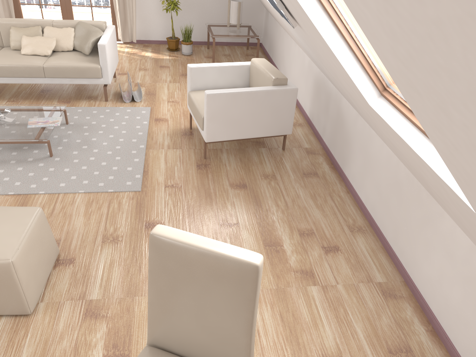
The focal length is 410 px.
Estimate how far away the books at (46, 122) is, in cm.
364.6
